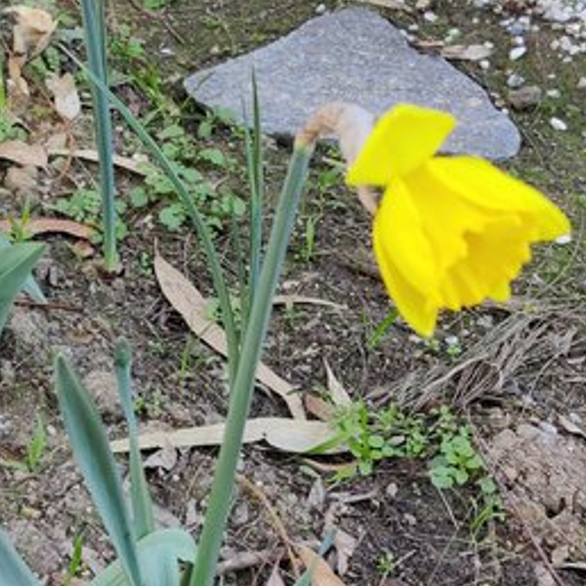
Please determine whether the yellow daffodil flower at <446, 216> is closer to the camera than the narrow green leaf blade at <10, 575>. Return a boolean.
true

distance camera the point at <312, 357>
No need to be exact. Reply in plain English.
That's 1.2 m.

What distance separates the point at <353, 310> from the camera? No need to be exact. Reply in plain English.
1.2 m.

Tell me the distance from the viewpoint to the point at <362, 341>. No need to be exact. Reply in plain English.
I'd estimate 1.2 m.

how far away is the yellow daffodil flower at <446, 216> from the point at <312, 357>
No need to be exact. Reply in plain English.
approx 0.6 m

3 m: is the point at <35, 201> farther than that from the camera? Return a boolean.
false

